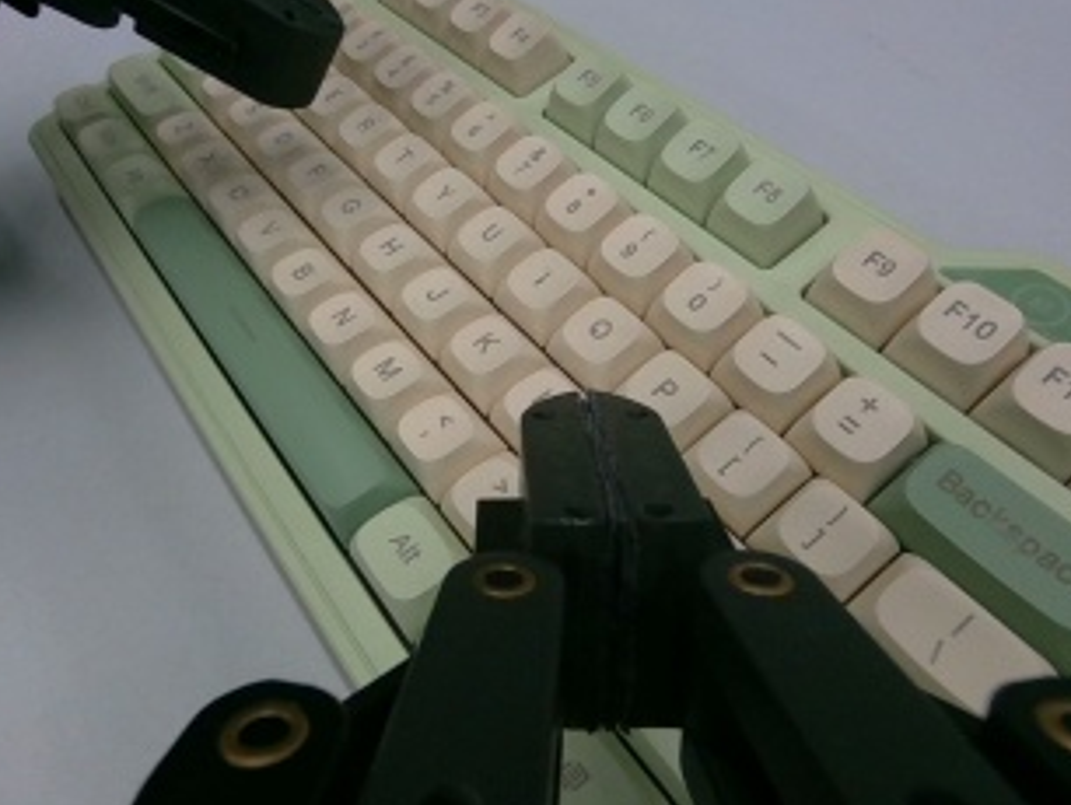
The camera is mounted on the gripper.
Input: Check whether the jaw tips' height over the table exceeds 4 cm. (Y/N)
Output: Y
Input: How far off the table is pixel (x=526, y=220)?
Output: around 2.8 cm
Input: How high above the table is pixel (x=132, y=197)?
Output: around 2.7 cm
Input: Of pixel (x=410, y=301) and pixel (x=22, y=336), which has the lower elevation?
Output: pixel (x=22, y=336)
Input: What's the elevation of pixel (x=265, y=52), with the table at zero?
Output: around 6.7 cm
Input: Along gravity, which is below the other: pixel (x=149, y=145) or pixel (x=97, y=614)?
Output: pixel (x=97, y=614)
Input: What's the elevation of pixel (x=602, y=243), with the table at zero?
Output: around 3.4 cm
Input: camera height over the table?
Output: around 15.3 cm
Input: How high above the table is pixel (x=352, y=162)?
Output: around 2.6 cm
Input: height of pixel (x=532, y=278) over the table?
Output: around 3.1 cm
